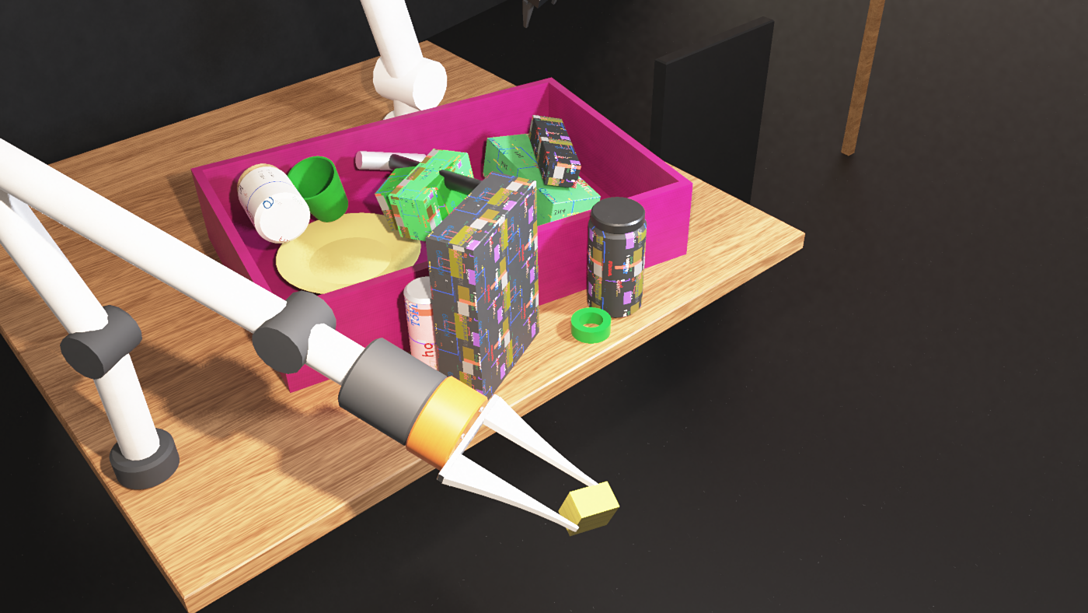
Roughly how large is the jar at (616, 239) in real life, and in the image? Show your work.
True size ~ 16.1 cm
Opposite edges: (615, 317), (618, 197)
Size in the image = sqrt((618 - 615)**2 + (317 - 197)**2) = 120 px
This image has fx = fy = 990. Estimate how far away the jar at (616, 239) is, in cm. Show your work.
Depth = focal length * true size / size in the image = 990 * 16.1 / 120 = 132.8 cm
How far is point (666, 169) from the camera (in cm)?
140.9
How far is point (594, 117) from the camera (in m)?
1.541
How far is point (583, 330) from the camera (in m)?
1.285
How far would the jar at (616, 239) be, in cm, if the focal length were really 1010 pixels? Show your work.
Depth = focal length * true size / size in the image = 1010 * 16.1 / 120 = 135.5 cm
